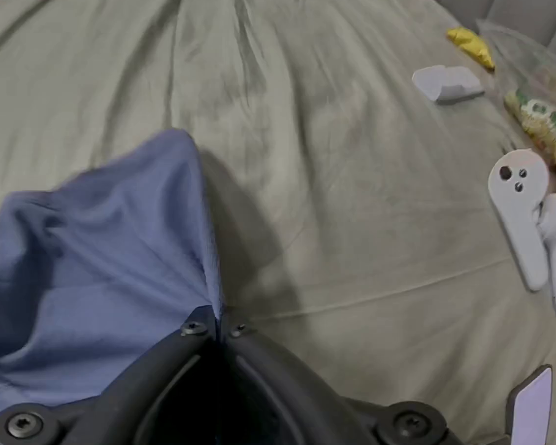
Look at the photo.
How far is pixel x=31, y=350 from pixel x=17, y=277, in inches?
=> ~1.8 inches
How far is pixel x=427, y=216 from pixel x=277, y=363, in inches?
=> ~7.2 inches
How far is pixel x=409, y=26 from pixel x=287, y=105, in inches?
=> ~13.8 inches
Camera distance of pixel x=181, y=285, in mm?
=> ~137 millimetres
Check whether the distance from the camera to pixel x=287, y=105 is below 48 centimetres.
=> yes
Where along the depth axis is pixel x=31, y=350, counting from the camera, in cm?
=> ~10.7 centimetres
